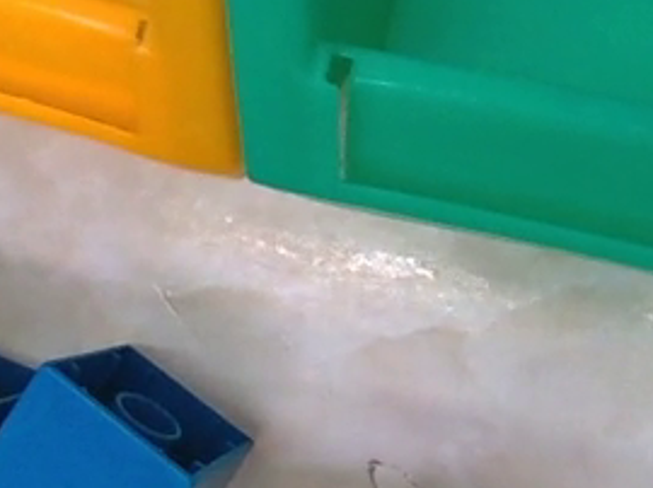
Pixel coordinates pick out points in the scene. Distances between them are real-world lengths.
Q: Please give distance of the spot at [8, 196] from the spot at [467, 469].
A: 10.4 cm.
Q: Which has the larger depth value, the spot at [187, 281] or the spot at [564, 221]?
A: The spot at [187, 281].
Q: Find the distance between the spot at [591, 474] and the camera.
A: 16.6 cm.
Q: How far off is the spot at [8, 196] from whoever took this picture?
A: 19.2 cm.
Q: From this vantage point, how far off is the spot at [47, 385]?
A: 15.5 cm.
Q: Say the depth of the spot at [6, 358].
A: 19.1 cm.
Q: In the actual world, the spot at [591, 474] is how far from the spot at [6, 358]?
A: 11.4 cm.
